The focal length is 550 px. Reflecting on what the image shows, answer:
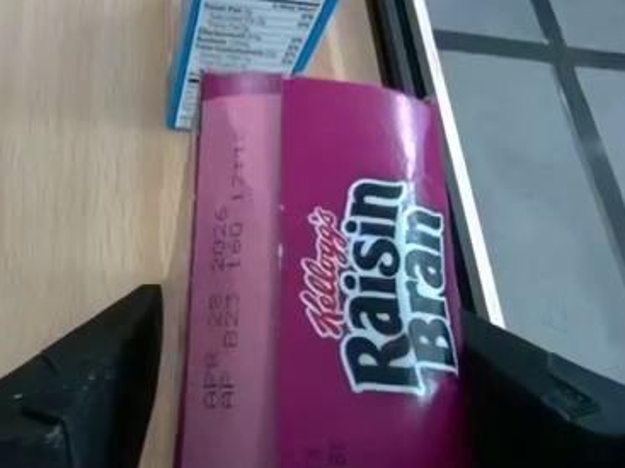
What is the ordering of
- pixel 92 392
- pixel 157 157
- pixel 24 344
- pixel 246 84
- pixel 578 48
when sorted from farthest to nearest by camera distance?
pixel 578 48 > pixel 157 157 > pixel 24 344 > pixel 246 84 > pixel 92 392

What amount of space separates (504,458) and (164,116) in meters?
0.18

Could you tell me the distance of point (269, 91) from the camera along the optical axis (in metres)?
0.09

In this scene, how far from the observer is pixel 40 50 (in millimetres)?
211

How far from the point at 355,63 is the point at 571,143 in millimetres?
1446

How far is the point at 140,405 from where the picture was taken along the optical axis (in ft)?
0.28

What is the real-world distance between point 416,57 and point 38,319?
24.2 cm

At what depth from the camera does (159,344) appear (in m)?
0.10

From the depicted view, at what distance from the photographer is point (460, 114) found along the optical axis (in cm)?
148.6

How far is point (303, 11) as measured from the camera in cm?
16.5

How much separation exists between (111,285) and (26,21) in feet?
0.39

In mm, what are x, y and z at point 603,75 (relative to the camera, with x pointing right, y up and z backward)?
(846, 467, -1736)

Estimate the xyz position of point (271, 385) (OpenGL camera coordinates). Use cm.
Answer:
(-0.6, -2.0, -7.4)

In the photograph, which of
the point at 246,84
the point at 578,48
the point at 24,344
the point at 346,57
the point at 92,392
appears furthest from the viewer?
the point at 578,48

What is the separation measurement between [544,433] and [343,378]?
2.4 cm

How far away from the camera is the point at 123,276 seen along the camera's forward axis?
190 millimetres

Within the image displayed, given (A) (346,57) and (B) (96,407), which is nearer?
(B) (96,407)

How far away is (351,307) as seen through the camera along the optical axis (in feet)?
0.26

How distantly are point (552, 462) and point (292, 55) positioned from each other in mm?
148

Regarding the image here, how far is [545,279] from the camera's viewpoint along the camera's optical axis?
54.08 inches

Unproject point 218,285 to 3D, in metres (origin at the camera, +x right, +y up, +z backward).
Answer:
(-0.013, -0.007, -0.078)

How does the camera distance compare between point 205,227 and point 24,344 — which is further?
point 24,344

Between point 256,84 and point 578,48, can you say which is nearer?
point 256,84
